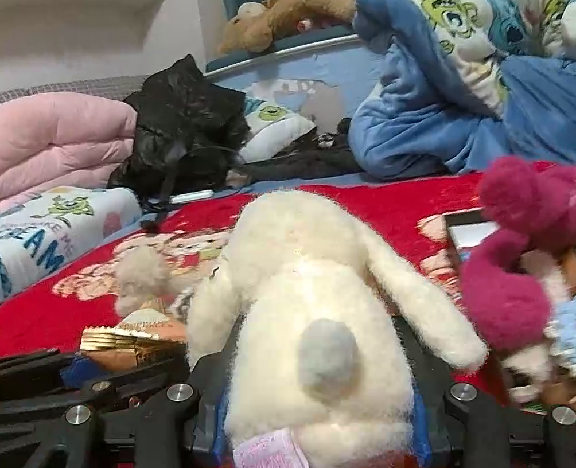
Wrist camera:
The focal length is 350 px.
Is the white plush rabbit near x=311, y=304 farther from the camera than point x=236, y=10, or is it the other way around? point x=236, y=10
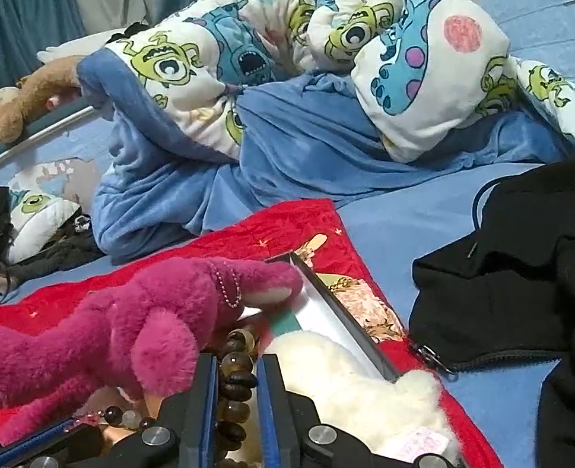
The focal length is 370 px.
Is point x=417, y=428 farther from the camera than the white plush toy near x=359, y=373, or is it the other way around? white plush toy near x=359, y=373
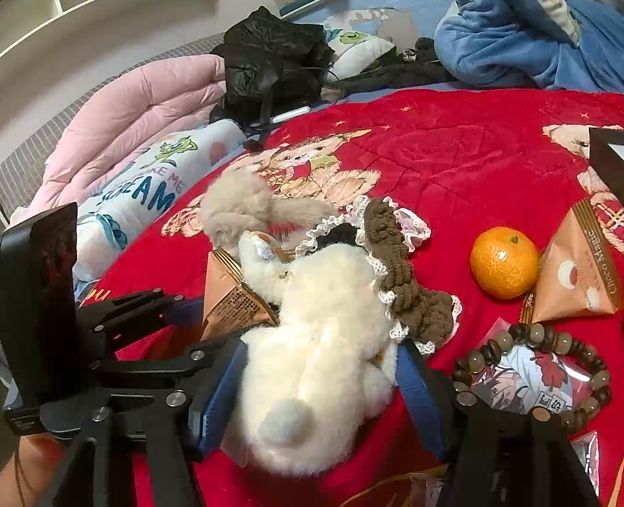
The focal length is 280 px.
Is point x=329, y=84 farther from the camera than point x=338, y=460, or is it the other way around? point x=329, y=84
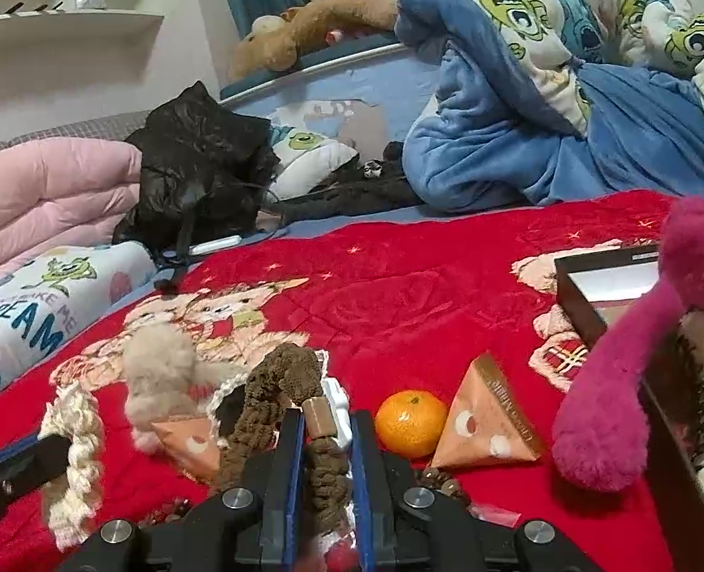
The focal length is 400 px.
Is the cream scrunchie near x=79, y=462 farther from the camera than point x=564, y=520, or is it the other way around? point x=564, y=520
